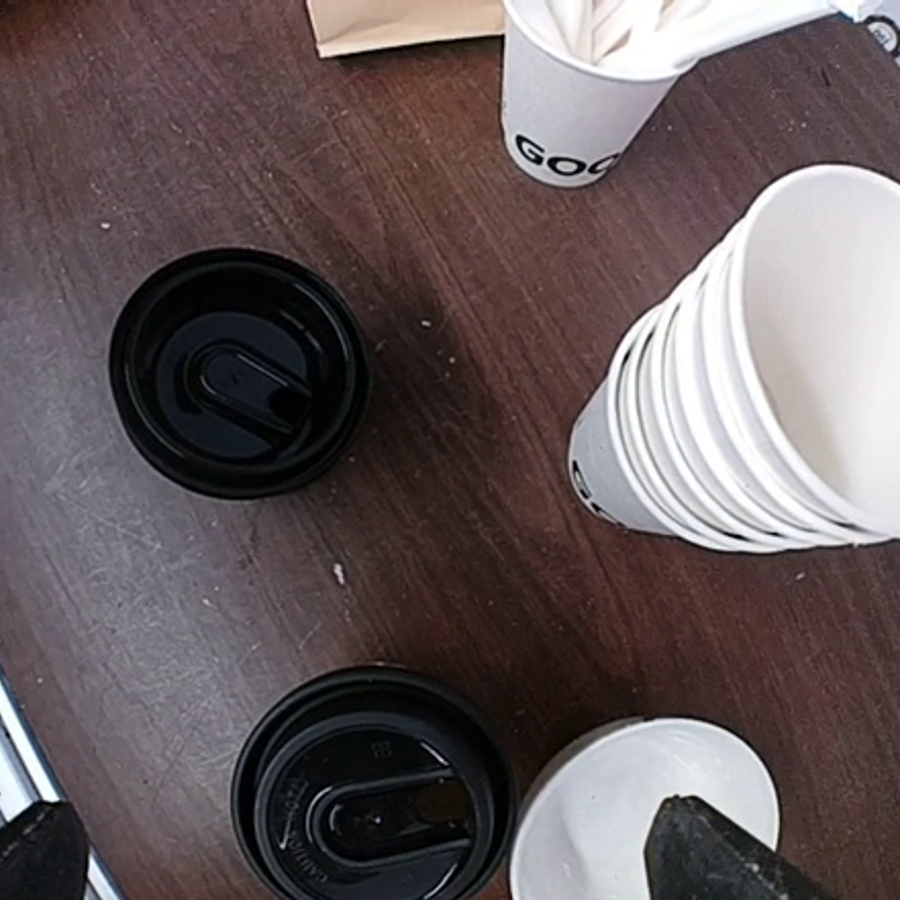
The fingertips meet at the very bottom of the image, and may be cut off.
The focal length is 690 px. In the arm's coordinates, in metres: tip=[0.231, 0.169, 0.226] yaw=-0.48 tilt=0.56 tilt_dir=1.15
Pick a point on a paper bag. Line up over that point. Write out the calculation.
Paper bag: pixel (347, 25)
Going straight down, the gripper lands at: (379, 727)
Offset right in the picture ≈ -0.009 m
Offset up in the picture ≈ 0.331 m
Picture right, in the arm's axes = (cos(yaw), sin(yaw)) = (cos(-0.48), sin(-0.48)) = (0.887, -0.462)
Picture up, in the arm's axes = (-sin(yaw), cos(yaw)) = (0.462, 0.887)
Move = offset right × picture right + offset up × picture up = -0.009 × (0.887, -0.462) + 0.331 × (0.462, 0.887) = (0.145, 0.298) m
New position = tip + move = (0.231, 0.169) + (0.145, 0.298) = (0.376, 0.467) m
Distance to move = √(0.145² + 0.298²) = 0.331 m
Already lined up (within 0.02 m)? 0.331 ≥ 0.02, so no
